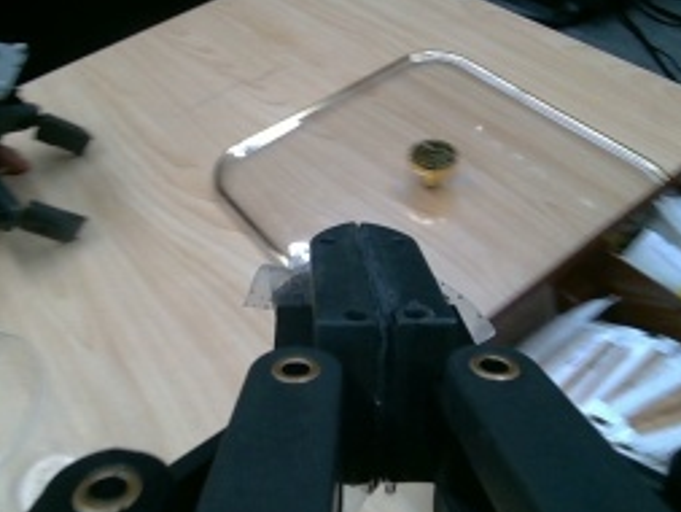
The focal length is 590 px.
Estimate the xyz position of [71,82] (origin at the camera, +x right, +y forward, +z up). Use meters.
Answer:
(-0.252, 0.525, 0.162)

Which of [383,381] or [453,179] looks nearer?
[383,381]

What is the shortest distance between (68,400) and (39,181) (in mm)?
199

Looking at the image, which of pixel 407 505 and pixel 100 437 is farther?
pixel 100 437

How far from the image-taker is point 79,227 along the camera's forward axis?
0.387m

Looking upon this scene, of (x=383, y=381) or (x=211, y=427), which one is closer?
(x=383, y=381)

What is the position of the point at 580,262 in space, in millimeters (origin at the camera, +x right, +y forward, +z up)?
(119, 298, -3)

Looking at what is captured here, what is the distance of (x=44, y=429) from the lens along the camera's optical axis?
31.6cm

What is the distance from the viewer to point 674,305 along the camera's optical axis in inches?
11.46

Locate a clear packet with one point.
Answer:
(278, 284)

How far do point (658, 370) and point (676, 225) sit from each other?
87 millimetres

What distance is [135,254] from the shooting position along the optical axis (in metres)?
0.392

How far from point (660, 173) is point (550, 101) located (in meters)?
0.104

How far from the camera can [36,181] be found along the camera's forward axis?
0.442m

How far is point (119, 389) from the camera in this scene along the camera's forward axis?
32.9 cm

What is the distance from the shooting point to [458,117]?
1.515ft

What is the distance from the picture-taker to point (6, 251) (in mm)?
398

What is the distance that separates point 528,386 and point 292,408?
1.09 inches
